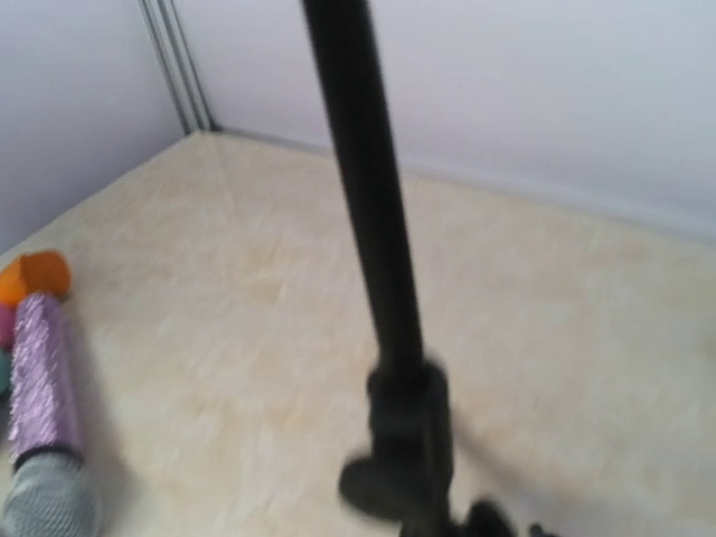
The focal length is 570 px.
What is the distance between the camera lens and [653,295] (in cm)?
34.8

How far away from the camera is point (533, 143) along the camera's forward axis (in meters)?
0.472

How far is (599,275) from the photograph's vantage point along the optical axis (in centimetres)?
37.3

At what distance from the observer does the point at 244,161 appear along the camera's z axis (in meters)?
0.621

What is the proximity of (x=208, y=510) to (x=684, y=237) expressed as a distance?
1.214 feet

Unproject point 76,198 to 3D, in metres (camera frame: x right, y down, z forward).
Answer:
(-0.342, -0.087, 0.664)

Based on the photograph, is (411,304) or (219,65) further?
(219,65)

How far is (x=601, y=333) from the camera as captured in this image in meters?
0.333

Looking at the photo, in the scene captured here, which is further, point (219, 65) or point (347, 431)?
point (219, 65)

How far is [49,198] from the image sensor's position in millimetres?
635

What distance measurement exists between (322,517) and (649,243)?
29.6 centimetres

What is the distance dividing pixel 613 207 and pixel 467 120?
15.1cm

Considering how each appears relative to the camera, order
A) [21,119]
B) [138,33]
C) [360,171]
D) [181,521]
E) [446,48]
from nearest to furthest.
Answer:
[360,171]
[181,521]
[446,48]
[21,119]
[138,33]

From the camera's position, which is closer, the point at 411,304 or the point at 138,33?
the point at 411,304

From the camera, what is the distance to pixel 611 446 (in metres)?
0.272

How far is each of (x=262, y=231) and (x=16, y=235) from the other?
334mm

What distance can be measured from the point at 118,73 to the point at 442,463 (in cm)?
68.4

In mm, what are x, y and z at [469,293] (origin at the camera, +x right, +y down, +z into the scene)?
(80, 17, 385)

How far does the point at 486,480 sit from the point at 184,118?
64.1 centimetres

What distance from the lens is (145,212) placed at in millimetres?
571

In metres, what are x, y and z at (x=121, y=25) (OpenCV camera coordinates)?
(-0.287, -0.302, 0.647)

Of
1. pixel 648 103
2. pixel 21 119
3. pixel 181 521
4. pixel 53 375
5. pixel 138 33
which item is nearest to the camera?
pixel 181 521

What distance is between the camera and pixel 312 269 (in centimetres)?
43.9
